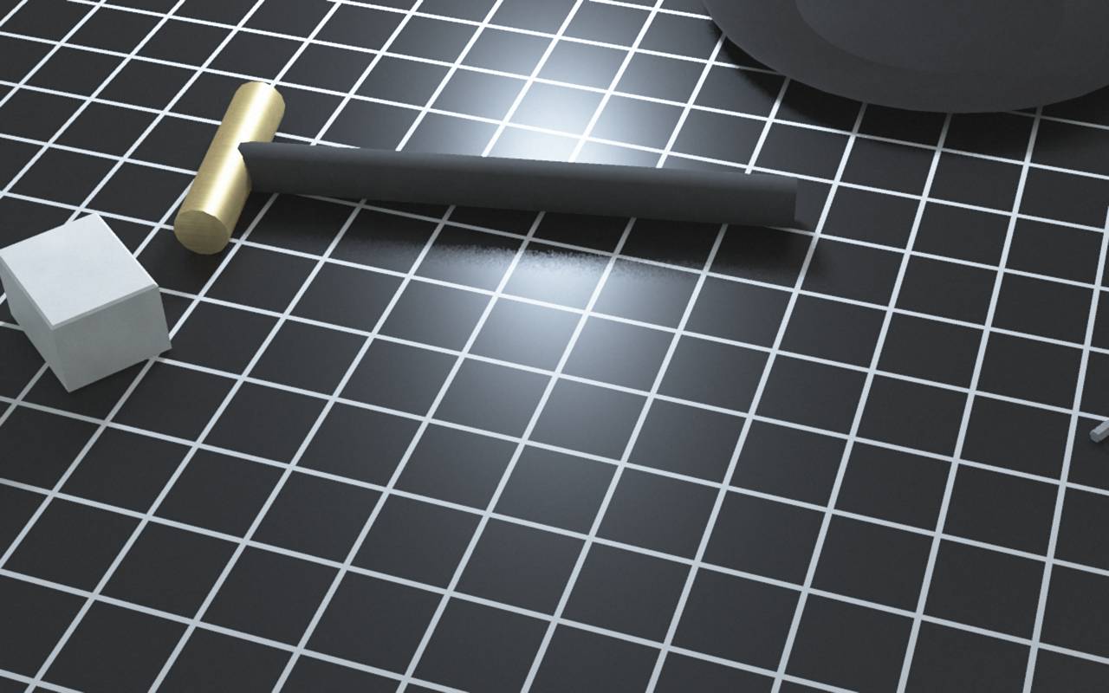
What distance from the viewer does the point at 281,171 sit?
0.884 meters

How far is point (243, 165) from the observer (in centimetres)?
88.4

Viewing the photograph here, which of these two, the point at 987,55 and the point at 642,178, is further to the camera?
the point at 987,55

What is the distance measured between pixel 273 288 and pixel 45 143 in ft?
0.592

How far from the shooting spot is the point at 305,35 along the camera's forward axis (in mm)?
1013

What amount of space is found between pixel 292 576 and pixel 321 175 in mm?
243

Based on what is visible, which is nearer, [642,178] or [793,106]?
[642,178]

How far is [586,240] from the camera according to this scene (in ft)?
2.854

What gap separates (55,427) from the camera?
0.779 metres

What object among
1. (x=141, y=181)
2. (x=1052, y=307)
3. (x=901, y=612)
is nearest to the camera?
(x=901, y=612)

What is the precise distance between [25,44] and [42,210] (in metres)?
0.160

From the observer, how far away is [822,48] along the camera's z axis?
0.980 m

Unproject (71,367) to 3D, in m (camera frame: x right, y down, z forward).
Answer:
(-0.211, 0.009, 0.787)

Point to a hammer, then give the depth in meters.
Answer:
[451,180], 0.874 meters

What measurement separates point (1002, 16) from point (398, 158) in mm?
363

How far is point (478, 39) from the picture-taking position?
1.007 meters

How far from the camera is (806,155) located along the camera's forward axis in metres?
0.919

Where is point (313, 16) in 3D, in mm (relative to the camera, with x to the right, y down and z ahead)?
(-138, -188, 1028)
